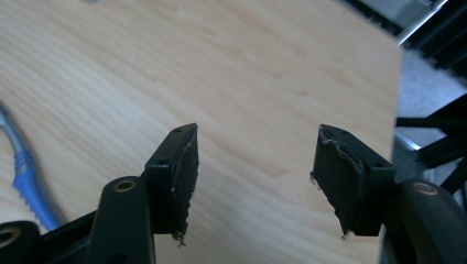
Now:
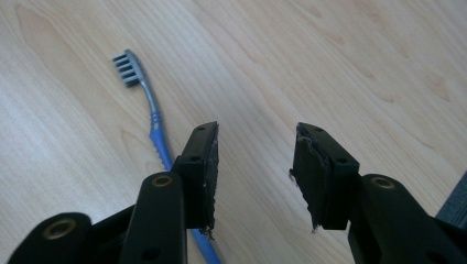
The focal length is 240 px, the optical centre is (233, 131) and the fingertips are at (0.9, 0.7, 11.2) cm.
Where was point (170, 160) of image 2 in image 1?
[49, 209]
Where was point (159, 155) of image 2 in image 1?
[29, 207]
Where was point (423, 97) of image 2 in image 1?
[331, 86]
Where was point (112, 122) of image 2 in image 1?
out of view
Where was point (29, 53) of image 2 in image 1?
out of view
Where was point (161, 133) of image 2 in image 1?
[32, 177]
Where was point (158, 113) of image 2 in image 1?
[26, 153]
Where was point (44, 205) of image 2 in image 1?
out of view
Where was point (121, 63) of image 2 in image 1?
out of view
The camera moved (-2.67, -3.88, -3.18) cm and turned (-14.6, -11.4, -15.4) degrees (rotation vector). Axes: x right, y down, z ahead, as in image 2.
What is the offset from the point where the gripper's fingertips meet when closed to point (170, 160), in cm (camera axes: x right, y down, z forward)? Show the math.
Match in image 1: (49, 209)
Lens distortion: small
Without the rotation = (49, 209) rotated by (14.6, 11.4, 15.4) degrees = (114, 103)
Parallax in y = 103 − 160 = -57 px
Pixels from centre = 103 − 131 = -28 px
Depth = (focal length × move down − pixels from centre × move ahead) / parallax = (240 × (-3.88) − (-28) × (-3.18)) / (-57) = (-931.2 − 89.04) / (-57) = -1020.24 / (-57) = 17.9 cm
Right of the camera = (x − centre x) × depth / focal length = (170 − 233) × 17.9 / 240 = -4.7 cm
Down from the camera = (y − centre y) × depth / focal length = (160 − 131) × 17.9 / 240 = 2.2 cm
Offset = (right, down, depth) − fingertips = (-4.7, 2.2, 17.9) − (0.9, 0.7, 11.2) = (-5.6, 1.5, 6.7) cm
If I closed now, would that point be between the fingertips? no
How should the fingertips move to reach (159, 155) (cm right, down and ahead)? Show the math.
Match in image 1: (29, 207)
Lens distortion: small
Without the rotation = (29, 207) rotated by (14.6, 11.4, 15.4) degrees = (100, 96)
Parallax in x = 100 − 159 = -59 px
Pixels from centre = 100 − 233 = -133 px
Depth = (focal length × move right − pixels from centre × move ahead) / parallax = (240 × (-2.67) − (-133) × (-3.18)) / (-59) = (-640.8 − 422.94) / (-59) = -1063.74 / (-59) = 18.0 cm
Right of the camera = (x − centre x) × depth / focal length = (159 − 233) × 18.0 / 240 = -5.5 cm
Down from the camera = (y − centre y) × depth / focal length = (155 − 131) × 18.0 / 240 = 1.8 cm
Offset = (right, down, depth) − fingertips = (-5.5, 1.8, 18.0) − (0.9, 0.7, 11.2) = (-6.4, 1.1, 6.8) cm
If I closed now, would that point be between the fingertips? no
